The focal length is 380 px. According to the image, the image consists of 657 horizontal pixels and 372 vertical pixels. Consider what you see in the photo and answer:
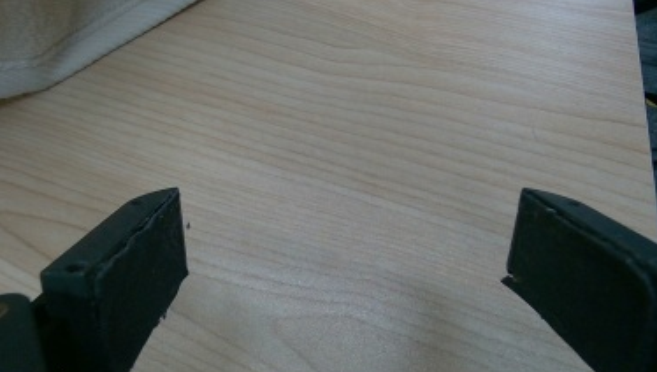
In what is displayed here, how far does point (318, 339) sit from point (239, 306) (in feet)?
0.086

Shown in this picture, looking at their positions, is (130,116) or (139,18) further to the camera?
(139,18)

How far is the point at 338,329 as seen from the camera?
0.380 feet

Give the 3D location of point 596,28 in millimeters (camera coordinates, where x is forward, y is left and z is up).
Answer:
(193, -133, 78)

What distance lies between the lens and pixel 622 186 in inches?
5.76

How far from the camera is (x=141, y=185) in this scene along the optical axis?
0.448 ft

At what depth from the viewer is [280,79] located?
16.6 cm

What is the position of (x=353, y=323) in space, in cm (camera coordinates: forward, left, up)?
(11.7, -0.8, -4.2)

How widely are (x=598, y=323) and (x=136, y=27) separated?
0.206m

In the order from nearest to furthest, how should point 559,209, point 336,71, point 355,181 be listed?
point 559,209
point 355,181
point 336,71

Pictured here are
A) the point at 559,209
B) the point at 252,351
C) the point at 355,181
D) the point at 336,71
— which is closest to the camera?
the point at 559,209

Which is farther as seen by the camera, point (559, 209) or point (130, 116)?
point (130, 116)

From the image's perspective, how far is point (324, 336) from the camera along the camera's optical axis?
115mm

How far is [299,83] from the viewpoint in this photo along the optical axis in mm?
165

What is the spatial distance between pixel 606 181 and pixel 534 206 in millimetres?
88

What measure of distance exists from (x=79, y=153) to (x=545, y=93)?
0.636ft

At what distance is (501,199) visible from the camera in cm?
14.1

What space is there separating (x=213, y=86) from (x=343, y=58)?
6.0cm

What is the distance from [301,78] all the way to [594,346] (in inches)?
5.37

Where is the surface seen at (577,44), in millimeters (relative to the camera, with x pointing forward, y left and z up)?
(186, -119, 68)

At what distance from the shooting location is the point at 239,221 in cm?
13.1

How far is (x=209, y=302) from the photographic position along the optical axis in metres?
0.118
